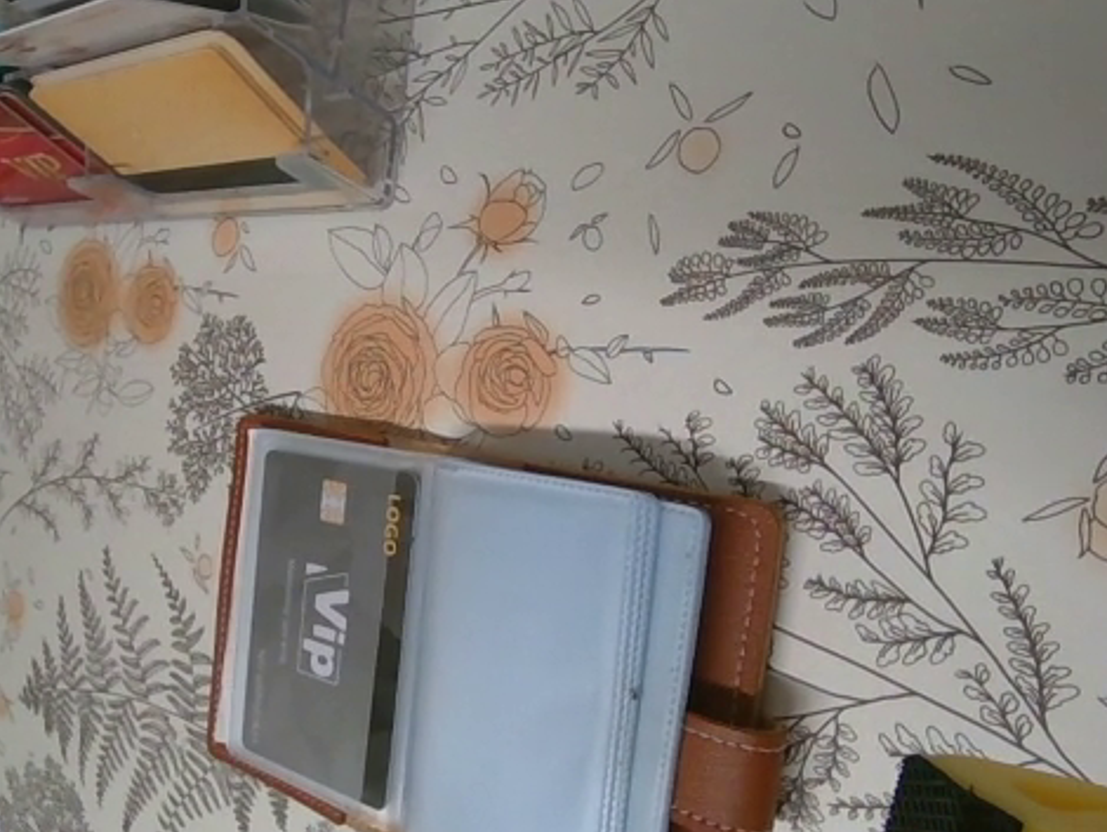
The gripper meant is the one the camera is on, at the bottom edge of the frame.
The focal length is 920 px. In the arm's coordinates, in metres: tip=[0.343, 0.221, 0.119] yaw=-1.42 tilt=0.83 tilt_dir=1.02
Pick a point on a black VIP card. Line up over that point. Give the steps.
Black VIP card: pixel (326, 658)
Spot straight below the gripper: (793, 666)
Gap right in the image ~ -0.117 m
Gap up in the image ~ -0.007 m
Image right, in the arm's axes = (cos(yaw), sin(yaw)) = (cos(-1.42), sin(-1.42)) = (0.150, -0.989)
Image up, in the arm's axes = (-sin(yaw), cos(yaw)) = (0.989, 0.150)
Move = gap right * image right + gap up * image up = -0.117 * (0.150, -0.989) + (-0.007) * (0.989, 0.150) = (-0.024, 0.115) m
New position = tip + move = (0.343, 0.221) + (-0.024, 0.115) = (0.319, 0.336) m
Distance to move = sqrt((-0.024)**2 + 0.115**2) = 0.117 m
Lined up before moving (within 0.02 m)? 0.117 >= 0.02, so no
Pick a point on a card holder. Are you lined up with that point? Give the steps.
Card holder: pixel (495, 717)
Spot straight below the gripper: (793, 666)
Gap right in the image ~ -0.061 m
Gap up in the image ~ -0.015 m
Image right, in the arm's axes = (cos(yaw), sin(yaw)) = (cos(-1.42), sin(-1.42)) = (0.150, -0.989)
Image up, in the arm's axes = (-sin(yaw), cos(yaw)) = (0.989, 0.150)
Move = gap right * image right + gap up * image up = -0.061 * (0.150, -0.989) + (-0.015) * (0.989, 0.150) = (-0.024, 0.058) m
New position = tip + move = (0.343, 0.221) + (-0.024, 0.058) = (0.319, 0.279) m
Distance to move = sqrt((-0.024)**2 + 0.058**2) = 0.063 m
Lined up (within 0.02 m)? 0.063 >= 0.02, so no
